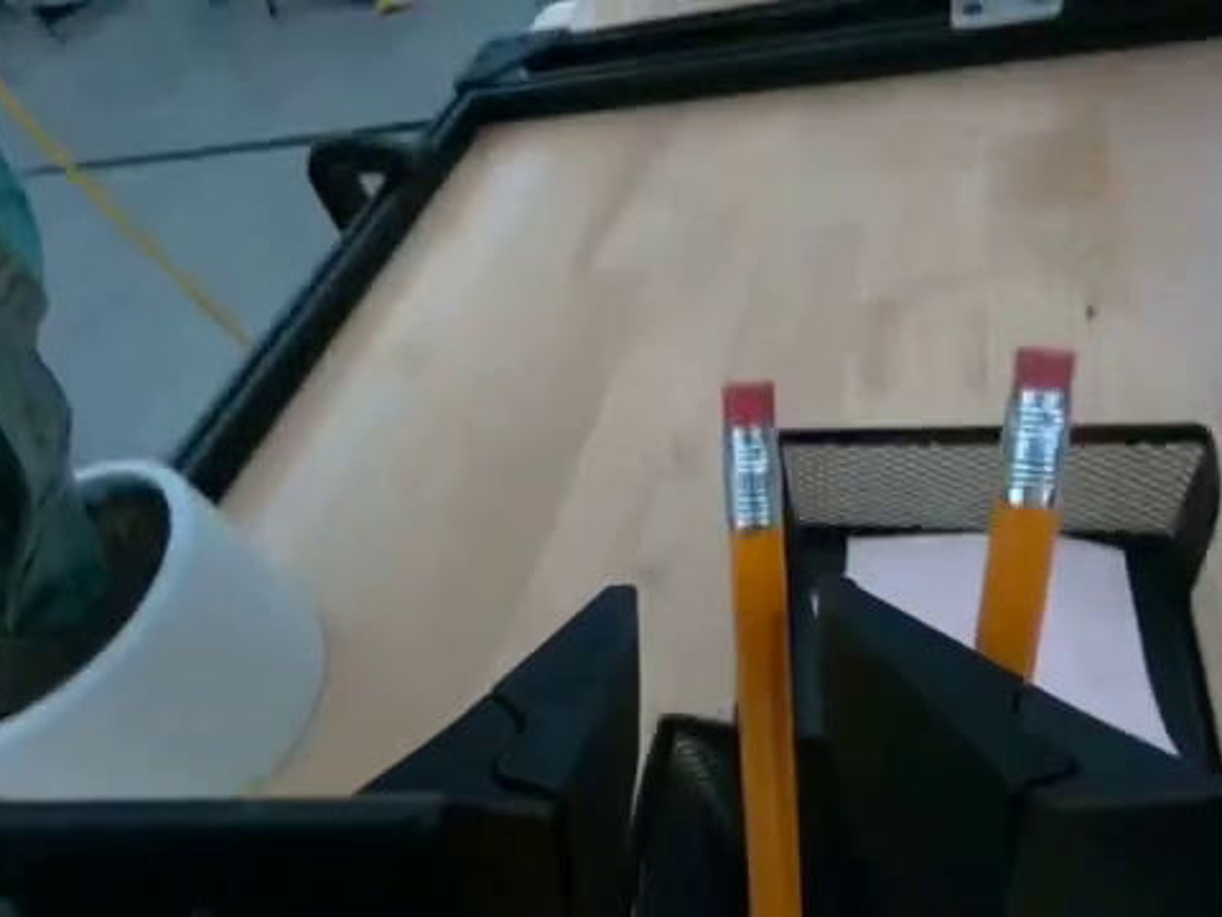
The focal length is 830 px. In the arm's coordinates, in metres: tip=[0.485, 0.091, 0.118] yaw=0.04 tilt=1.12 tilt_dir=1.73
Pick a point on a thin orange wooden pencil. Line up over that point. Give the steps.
Thin orange wooden pencil: at (752, 635)
Where the gripper would land: (726, 631)
Gap right in the picture ≈ 0.003 m
Gap up in the picture ≈ 0.000 m
Picture right, in the arm's axes = (cos(yaw), sin(yaw)) = (cos(0.04), sin(0.04)) = (0.999, 0.040)
Picture up, in the arm's axes = (-sin(yaw), cos(yaw)) = (-0.040, 0.999)
Move = gap right * picture right + gap up * picture up = 0.003 * (0.999, 0.040) + 0.000 * (-0.040, 0.999) = (0.003, 0.000) m
Goal = tip + move = (0.485, 0.091) + (0.003, 0.000) = (0.488, 0.091) m
Length of the move = sqrt(0.003^2 + 0.000^2) = 0.003 m
Lined up already (within 0.02 m)? 0.003 < 0.02, so yes
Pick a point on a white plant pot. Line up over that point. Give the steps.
White plant pot: at (103, 648)
Where the gripper would land: (726, 631)
Gap right in the picture ≈ -0.172 m
Gap up in the picture ≈ 0.051 m, after correcting for the viewing angle (in raw pixels, the point is below the landing spot)
Picture right, in the arm's axes = (cos(yaw), sin(yaw)) = (cos(0.04), sin(0.04)) = (0.999, 0.040)
Picture up, in the arm's axes = (-sin(yaw), cos(yaw)) = (-0.040, 0.999)
Move = gap right * picture right + gap up * picture up = -0.172 * (0.999, 0.040) + 0.051 * (-0.040, 0.999) = (-0.174, 0.044) m
Goal = tip + move = (0.485, 0.091) + (-0.174, 0.044) = (0.311, 0.135) m
Length of the move = sqrt((-0.174)^2 + 0.044^2) = 0.179 m
Lined up already (within 0.02 m)? 0.179 >= 0.02, so no
